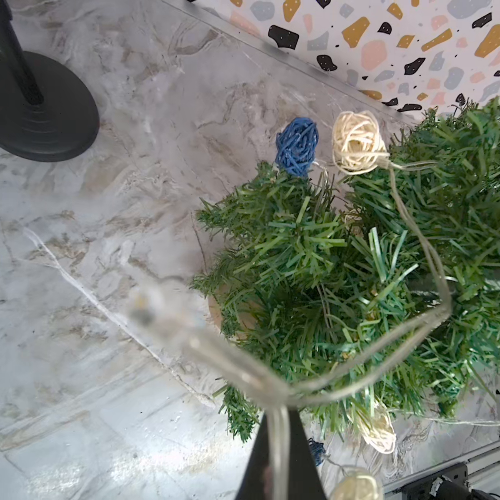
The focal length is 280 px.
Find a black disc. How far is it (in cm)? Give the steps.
Position in the image: (48, 131)
Endpoints: (16, 155), (48, 57)
Span in pixels = √((48 − 16)² + (155 − 57)²) = 103 px
True span ≈ 11.5 cm
Depth = focal length × true span / span in pixels = 280 × 11.5 / 103 = 31.3 cm
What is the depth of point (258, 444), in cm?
7.2
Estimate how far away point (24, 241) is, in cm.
30.3
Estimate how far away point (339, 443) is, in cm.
46.8
